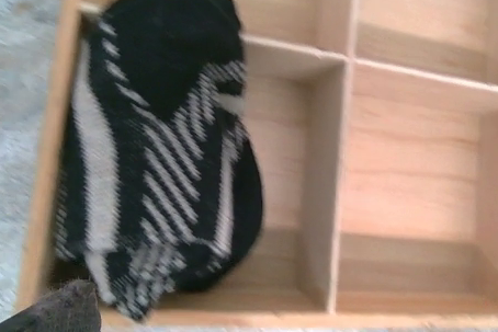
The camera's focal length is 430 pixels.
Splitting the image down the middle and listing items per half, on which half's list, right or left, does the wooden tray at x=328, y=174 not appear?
left
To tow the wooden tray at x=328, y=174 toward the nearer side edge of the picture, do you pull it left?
no
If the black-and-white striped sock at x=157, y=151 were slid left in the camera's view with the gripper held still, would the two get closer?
no
